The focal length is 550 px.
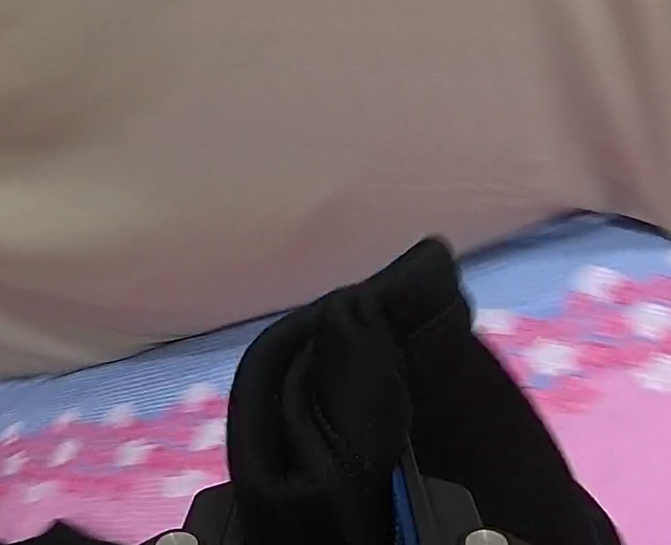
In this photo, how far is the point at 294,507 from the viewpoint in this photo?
0.09 metres

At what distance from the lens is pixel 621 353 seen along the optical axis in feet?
1.20

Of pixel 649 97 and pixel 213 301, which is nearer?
pixel 649 97

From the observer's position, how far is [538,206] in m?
0.45

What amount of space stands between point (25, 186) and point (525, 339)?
0.43 m

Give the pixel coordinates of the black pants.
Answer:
[335, 379]

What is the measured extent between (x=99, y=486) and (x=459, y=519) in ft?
1.49

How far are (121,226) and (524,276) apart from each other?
1.150 feet

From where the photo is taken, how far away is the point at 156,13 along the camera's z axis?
12.67 inches

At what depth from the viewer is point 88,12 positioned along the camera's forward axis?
319 millimetres

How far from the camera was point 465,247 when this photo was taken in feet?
1.60

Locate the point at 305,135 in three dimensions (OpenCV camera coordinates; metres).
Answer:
(-0.021, -0.097, 0.380)

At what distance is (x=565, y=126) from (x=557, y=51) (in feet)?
0.21

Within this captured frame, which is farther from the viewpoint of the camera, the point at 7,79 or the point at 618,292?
the point at 618,292

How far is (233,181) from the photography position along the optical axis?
0.40 metres

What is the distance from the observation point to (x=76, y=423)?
542mm

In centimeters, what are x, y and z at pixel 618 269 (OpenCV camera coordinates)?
(24.5, -0.5, 43.0)

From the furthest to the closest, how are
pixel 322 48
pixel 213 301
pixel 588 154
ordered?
pixel 213 301
pixel 588 154
pixel 322 48
